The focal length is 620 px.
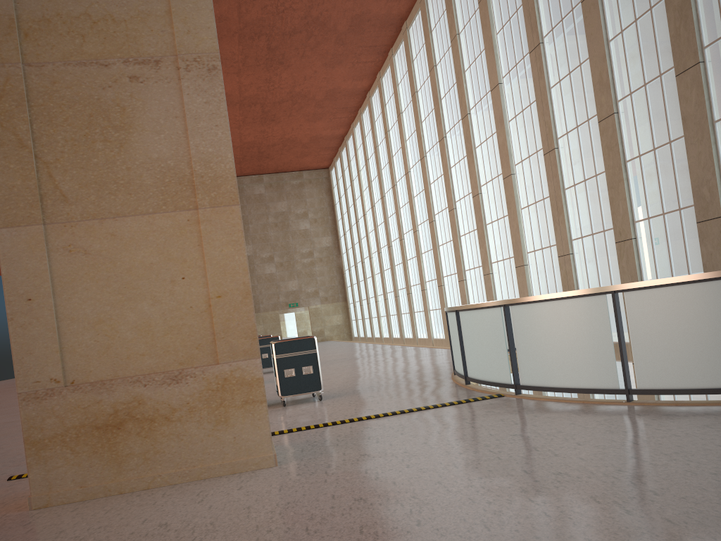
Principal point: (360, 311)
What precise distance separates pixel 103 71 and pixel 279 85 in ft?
112

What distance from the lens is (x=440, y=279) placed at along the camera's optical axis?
3359 cm

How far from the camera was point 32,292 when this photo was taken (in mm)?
7824

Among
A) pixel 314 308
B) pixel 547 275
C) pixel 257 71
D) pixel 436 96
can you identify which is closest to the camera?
pixel 547 275

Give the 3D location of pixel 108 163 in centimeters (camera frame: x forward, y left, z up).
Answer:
(808, 326, 191)

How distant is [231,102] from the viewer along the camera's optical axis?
137ft

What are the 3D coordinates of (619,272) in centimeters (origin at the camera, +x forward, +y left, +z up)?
(1789, -745, 110)

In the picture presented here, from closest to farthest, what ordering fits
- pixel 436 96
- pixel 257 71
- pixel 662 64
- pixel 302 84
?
1. pixel 662 64
2. pixel 436 96
3. pixel 257 71
4. pixel 302 84

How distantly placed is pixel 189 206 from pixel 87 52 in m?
2.36

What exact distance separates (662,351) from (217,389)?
6205 mm

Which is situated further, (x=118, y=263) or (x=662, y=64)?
(x=662, y=64)

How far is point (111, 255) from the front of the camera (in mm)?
8040

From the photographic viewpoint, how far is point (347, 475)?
7.29m

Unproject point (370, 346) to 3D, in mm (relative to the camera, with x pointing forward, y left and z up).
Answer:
(37840, -577, -2159)

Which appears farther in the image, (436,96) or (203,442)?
(436,96)

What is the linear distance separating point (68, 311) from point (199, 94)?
10.8 ft

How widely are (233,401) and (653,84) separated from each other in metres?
13.7

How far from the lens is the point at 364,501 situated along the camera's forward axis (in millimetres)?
6159

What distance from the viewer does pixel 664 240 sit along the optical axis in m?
16.1

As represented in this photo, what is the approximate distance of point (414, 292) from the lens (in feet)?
129

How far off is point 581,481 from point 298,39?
3303 cm

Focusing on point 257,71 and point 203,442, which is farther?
point 257,71

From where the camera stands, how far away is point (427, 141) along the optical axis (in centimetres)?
3321
